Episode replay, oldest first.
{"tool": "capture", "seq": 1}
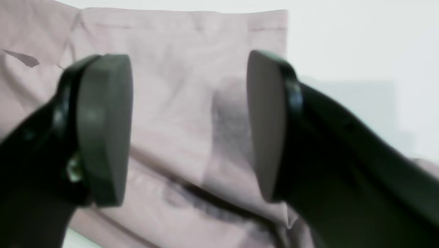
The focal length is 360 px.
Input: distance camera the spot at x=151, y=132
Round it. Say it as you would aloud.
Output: twenty-four centimetres
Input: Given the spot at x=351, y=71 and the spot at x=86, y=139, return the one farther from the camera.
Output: the spot at x=351, y=71
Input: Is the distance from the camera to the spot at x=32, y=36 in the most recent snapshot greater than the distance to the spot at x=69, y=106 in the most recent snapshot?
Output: yes
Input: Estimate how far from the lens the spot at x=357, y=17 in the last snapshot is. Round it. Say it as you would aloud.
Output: twenty-six centimetres
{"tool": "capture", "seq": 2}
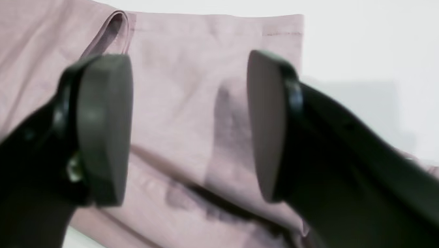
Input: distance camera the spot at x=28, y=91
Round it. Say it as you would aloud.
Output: twenty-five centimetres
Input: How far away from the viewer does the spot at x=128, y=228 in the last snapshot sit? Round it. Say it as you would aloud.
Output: twenty-four centimetres
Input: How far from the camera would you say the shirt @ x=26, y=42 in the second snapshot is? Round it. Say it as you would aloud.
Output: twenty-six centimetres
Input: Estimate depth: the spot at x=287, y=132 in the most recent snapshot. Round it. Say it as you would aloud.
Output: nine centimetres
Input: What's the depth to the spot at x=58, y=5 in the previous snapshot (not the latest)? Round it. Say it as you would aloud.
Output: twenty-six centimetres
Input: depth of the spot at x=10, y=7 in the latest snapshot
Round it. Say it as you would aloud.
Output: twenty-six centimetres
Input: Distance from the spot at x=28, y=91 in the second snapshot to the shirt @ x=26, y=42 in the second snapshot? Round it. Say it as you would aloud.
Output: four centimetres
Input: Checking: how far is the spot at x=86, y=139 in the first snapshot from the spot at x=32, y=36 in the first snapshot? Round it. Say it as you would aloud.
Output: twenty-two centimetres
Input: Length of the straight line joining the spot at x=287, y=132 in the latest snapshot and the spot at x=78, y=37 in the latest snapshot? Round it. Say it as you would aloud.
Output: twenty-two centimetres
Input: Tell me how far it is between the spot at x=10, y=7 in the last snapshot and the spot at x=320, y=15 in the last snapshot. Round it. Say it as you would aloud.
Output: twenty-four centimetres
